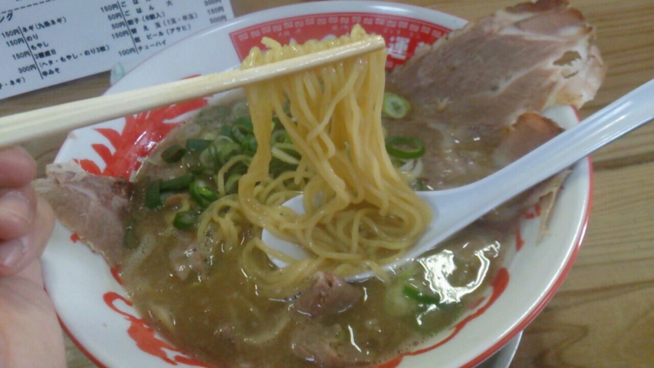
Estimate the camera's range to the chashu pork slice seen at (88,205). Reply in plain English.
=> I'd estimate 22.2 cm.
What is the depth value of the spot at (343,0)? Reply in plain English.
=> Around 27.9 cm.
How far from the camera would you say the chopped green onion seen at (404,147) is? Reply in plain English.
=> Its depth is about 26.0 cm.
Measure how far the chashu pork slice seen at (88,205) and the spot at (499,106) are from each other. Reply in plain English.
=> I get 16.3 cm.
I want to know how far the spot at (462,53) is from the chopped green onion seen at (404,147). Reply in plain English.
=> I'd say 4.5 cm.
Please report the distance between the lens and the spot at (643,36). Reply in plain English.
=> I'd estimate 30.1 cm.
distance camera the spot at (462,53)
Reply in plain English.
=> Close to 25.7 cm.
